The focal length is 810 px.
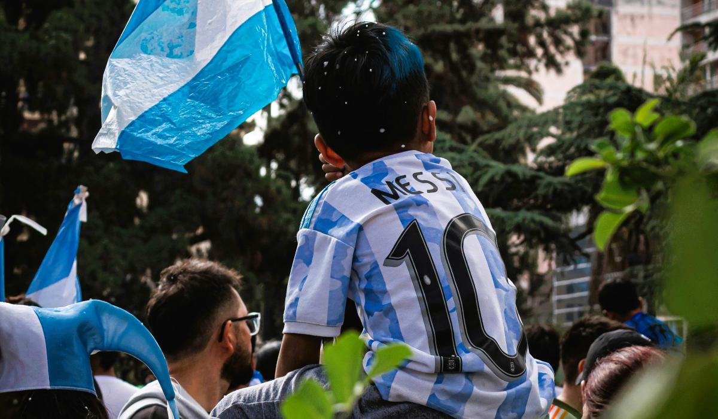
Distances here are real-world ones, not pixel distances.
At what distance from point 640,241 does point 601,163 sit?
11775 mm

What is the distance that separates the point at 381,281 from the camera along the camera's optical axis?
146 cm

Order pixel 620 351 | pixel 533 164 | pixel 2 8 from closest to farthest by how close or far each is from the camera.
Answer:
pixel 620 351 → pixel 533 164 → pixel 2 8

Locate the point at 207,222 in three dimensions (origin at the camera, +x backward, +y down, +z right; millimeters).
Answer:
(-13211, 221, -2485)

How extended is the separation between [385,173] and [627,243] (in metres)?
9.51

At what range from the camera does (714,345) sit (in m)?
0.26

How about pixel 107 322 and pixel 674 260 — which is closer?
pixel 674 260

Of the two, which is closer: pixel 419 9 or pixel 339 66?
pixel 339 66

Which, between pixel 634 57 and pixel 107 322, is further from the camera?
pixel 634 57

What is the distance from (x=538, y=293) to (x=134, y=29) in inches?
844

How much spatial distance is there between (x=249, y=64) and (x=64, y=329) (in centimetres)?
99

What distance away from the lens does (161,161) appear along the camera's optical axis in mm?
2076

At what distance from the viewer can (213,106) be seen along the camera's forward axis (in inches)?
86.4

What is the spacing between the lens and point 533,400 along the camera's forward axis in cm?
148

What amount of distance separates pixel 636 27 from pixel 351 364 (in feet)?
125

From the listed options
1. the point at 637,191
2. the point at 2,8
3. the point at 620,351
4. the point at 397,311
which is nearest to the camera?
the point at 637,191

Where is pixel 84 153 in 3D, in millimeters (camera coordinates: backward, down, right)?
(-13102, -909, -4467)

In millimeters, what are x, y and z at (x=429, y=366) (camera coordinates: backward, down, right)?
(-1374, 267, 120)

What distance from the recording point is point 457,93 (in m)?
18.1

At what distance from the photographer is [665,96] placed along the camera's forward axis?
9.95m

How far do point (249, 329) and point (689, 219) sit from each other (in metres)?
2.83

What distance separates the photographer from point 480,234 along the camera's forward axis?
1.56m

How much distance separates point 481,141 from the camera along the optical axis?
41.5ft
